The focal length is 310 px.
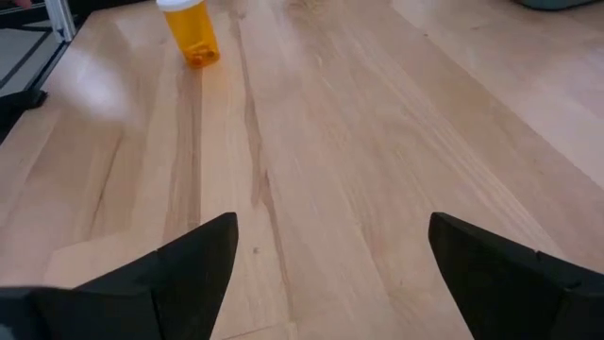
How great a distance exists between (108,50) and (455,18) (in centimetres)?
41.8

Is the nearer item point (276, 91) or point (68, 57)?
point (276, 91)

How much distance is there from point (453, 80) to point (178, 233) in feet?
0.805

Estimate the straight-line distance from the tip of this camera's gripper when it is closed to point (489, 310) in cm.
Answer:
5.2

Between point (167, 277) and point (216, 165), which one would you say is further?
point (216, 165)

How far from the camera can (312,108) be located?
25.6cm

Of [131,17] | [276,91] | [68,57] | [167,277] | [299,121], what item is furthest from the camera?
[131,17]

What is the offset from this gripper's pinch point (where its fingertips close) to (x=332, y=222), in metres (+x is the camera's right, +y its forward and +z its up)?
(0.007, 0.072, -0.012)

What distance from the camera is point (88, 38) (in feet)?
1.372

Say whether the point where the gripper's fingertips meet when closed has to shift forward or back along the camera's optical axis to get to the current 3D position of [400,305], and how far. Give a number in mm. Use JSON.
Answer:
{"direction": "forward", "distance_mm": 37}

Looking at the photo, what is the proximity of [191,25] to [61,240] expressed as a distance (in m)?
0.218

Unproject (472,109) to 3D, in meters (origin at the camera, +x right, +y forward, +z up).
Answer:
(0.130, 0.232, 0.048)

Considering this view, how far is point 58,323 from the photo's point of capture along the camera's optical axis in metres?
0.038

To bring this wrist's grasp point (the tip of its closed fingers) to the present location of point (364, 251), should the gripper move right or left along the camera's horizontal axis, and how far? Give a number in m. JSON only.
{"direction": "right", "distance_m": 0.023}

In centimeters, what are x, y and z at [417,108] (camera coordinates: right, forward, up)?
(9.1, 24.1, 5.0)

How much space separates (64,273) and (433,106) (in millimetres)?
275

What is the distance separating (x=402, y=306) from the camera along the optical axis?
0.478ft

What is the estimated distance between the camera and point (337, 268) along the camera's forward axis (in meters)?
0.162

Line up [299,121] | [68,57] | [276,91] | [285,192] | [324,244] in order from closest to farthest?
[324,244] < [285,192] < [299,121] < [276,91] < [68,57]

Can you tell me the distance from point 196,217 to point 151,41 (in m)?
0.301

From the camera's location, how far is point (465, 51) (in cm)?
28.7

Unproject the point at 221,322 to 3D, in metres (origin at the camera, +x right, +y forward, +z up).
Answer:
(-0.040, 0.150, -0.075)

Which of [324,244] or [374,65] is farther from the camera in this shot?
[374,65]

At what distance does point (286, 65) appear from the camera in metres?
0.307

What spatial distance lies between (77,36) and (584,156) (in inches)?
22.84

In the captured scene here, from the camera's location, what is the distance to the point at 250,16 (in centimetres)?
40.2

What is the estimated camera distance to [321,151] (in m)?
0.221
